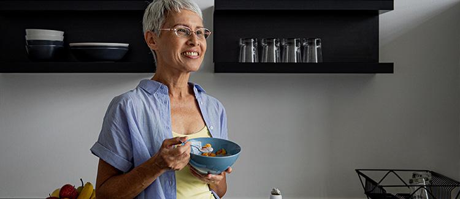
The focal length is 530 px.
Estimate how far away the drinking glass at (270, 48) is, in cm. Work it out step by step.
Edges: (270, 37), (270, 62)
Real span: about 10.0 cm
Span in the image = 62 - 37 = 25 px
Depth = focal length * real span / span in the image = 530 * 10.0 / 25 = 212.0 cm
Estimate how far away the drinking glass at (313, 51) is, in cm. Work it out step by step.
Edges: (311, 38), (311, 62)
Real span: about 10.0 cm
Span in the image = 62 - 38 = 24 px
Depth = focal length * real span / span in the image = 530 * 10.0 / 24 = 220.8 cm
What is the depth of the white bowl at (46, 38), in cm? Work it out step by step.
Edges: (25, 37), (63, 38)
Real span: about 15.3 cm
Span in the image = sqrt((63 - 25)^2 + (38 - 37)^2) = 38 px
Depth = focal length * real span / span in the image = 530 * 15.3 / 38 = 213.4 cm
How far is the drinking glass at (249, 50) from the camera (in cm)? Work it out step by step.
Edges: (248, 37), (248, 62)
Real span: about 10.0 cm
Span in the image = 62 - 37 = 25 px
Depth = focal length * real span / span in the image = 530 * 10.0 / 25 = 212.0 cm
